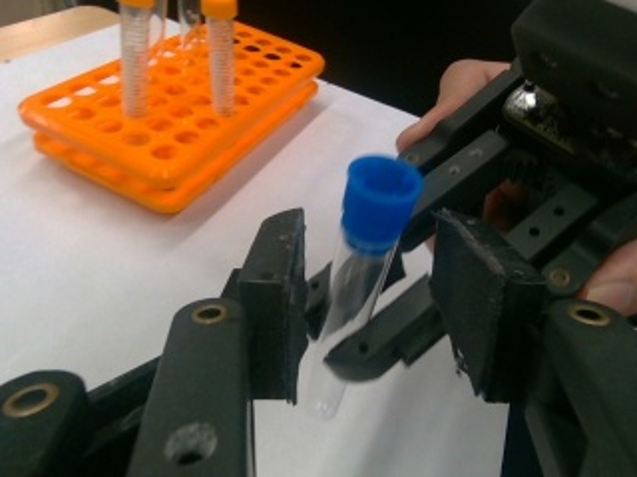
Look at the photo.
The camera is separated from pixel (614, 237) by 4 in.
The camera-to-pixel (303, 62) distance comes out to 16 in.
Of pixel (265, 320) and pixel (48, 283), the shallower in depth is pixel (265, 320).
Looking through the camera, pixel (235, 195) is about 13 in away.
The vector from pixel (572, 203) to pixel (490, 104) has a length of 2 in.
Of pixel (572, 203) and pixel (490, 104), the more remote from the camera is pixel (490, 104).
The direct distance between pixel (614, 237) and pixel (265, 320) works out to 4 in.
